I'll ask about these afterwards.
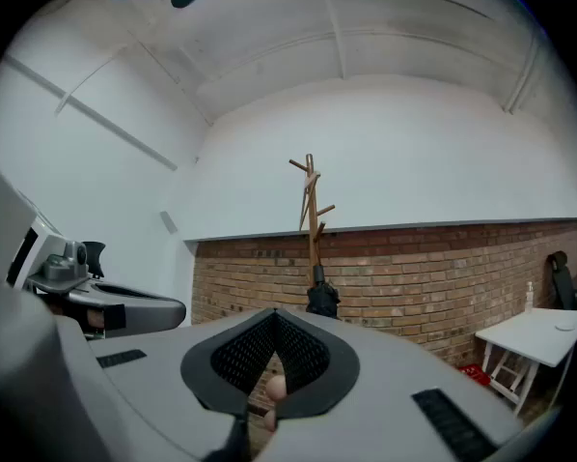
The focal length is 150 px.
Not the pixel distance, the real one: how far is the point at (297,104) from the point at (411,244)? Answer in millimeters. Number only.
1528
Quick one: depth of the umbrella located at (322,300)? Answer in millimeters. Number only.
388
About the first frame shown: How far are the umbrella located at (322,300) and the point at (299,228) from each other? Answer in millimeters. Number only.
414
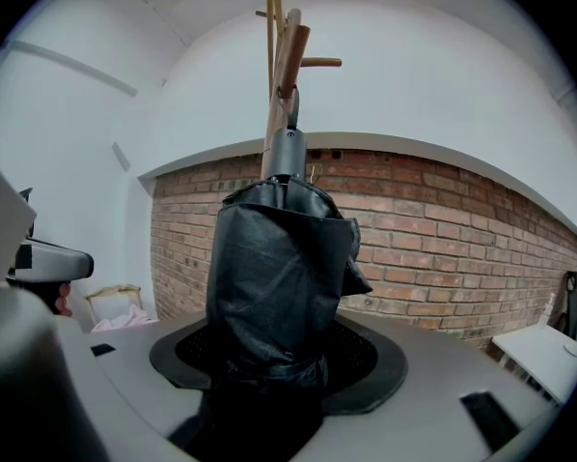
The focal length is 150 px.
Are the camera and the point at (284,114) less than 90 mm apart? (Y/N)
N
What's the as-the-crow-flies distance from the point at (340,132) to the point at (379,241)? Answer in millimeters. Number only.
362
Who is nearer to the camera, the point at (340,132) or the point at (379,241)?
point at (340,132)
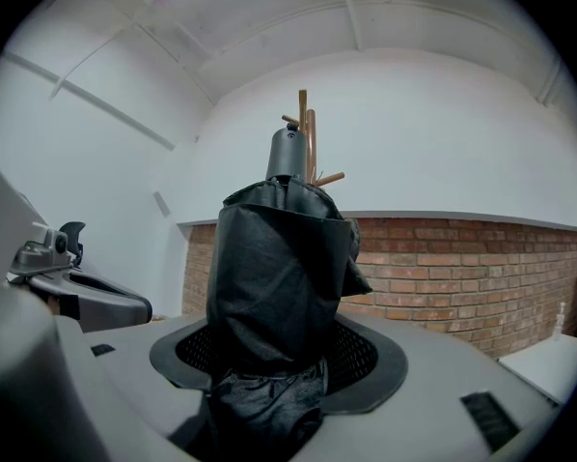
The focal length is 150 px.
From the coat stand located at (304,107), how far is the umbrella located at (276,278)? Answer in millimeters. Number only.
245
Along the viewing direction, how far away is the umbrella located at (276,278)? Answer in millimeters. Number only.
59
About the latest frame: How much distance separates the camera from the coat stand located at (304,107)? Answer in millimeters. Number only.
185
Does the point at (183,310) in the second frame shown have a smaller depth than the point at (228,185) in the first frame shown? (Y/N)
Y
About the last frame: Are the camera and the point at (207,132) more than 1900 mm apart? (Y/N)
N
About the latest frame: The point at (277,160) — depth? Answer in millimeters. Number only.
114
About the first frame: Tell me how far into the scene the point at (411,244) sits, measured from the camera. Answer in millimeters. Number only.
724
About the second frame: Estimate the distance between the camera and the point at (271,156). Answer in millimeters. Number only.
118
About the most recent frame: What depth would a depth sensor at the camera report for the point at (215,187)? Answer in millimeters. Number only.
904
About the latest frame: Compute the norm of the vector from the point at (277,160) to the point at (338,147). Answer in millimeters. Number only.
667
